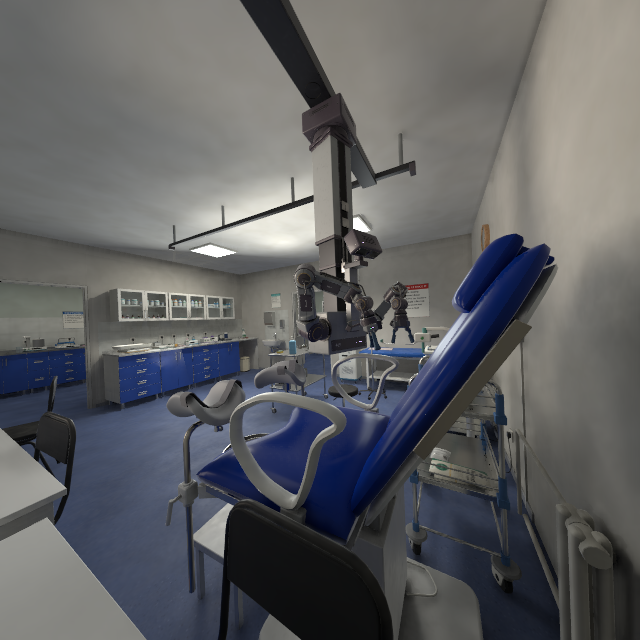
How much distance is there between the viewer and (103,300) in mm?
3954

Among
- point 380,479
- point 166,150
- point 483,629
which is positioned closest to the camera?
point 380,479

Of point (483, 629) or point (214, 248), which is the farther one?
point (214, 248)

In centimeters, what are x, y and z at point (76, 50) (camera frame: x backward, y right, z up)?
(-113.5, -120.5, 133.3)

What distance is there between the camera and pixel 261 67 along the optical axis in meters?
1.245

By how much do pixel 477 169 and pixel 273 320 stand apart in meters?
4.884

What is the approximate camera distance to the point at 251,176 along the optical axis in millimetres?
2175

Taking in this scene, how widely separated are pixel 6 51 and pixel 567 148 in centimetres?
260.7

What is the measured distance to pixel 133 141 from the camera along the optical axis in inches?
67.23

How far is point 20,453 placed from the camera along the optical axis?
3.532 feet

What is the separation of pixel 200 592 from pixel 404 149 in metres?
3.107

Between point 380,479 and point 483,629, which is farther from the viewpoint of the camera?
point 483,629

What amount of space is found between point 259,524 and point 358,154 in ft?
6.214

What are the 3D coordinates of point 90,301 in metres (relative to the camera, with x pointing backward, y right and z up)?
(-3.808, -3.809, 0.307)

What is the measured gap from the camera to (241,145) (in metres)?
1.788

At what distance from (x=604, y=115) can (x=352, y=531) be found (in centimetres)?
139.3

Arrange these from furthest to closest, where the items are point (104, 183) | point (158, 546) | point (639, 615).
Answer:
point (104, 183), point (158, 546), point (639, 615)

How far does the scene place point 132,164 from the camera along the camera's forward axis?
6.396 ft

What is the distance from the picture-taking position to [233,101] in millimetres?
1430

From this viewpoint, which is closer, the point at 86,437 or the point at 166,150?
the point at 166,150

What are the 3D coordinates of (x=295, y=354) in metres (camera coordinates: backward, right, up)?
(-3.158, -0.337, -0.475)

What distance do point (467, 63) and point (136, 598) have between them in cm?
325.8

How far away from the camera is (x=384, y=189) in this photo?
248.9 centimetres
